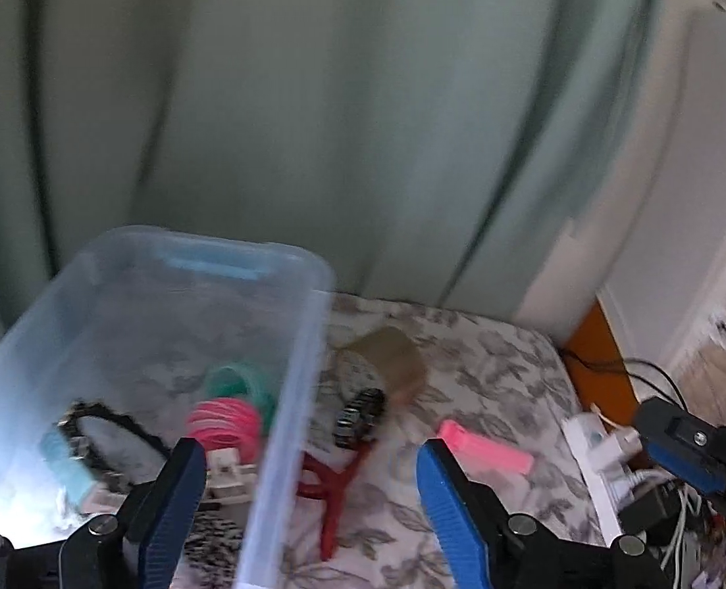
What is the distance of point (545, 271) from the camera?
0.53m

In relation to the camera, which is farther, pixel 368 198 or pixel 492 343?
pixel 492 343

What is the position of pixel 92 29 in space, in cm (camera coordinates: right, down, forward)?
(-22.4, -24.8, 24.0)

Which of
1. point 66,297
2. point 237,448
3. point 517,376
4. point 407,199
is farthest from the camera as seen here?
point 517,376

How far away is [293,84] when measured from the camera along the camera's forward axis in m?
0.33

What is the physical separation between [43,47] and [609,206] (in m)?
0.65

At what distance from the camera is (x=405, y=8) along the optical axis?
0.970ft

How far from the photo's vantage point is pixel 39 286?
0.31m

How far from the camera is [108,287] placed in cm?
29.7

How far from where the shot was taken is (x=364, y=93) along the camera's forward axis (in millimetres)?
351

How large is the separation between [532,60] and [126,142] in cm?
40.3

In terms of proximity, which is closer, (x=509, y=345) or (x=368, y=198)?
(x=368, y=198)

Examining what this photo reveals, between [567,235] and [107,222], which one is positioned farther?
[567,235]

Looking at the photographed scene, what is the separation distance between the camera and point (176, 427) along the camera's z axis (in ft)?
1.11

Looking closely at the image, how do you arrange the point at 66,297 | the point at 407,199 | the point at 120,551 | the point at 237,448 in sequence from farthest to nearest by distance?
the point at 407,199, the point at 237,448, the point at 66,297, the point at 120,551

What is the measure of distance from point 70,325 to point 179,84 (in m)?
0.24

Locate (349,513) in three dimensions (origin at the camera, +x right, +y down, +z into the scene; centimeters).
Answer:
(-0.8, 18.8, 31.1)

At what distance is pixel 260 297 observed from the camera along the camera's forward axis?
1.104 feet

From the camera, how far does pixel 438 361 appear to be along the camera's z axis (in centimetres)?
48.2

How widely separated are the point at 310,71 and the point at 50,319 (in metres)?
0.30

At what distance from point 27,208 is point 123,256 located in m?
0.12

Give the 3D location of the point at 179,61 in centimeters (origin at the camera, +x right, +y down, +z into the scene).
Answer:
(-15.9, -22.2, 30.0)

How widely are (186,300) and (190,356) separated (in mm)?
97
